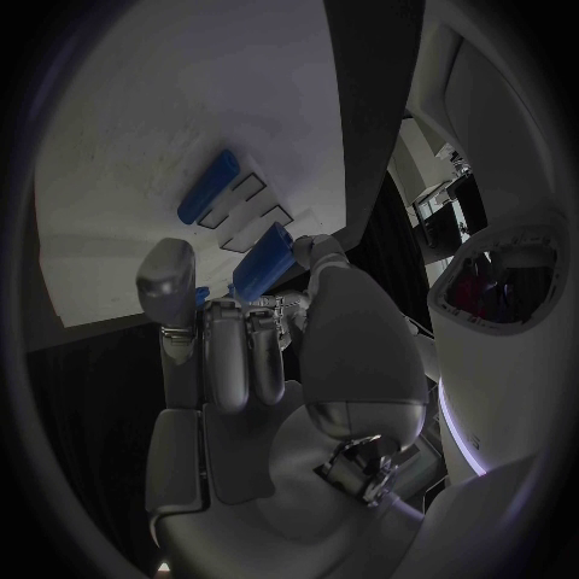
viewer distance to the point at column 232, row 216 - 12.3 cm
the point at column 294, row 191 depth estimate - 15.0 cm
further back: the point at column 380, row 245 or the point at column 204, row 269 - The point at column 380, row 245
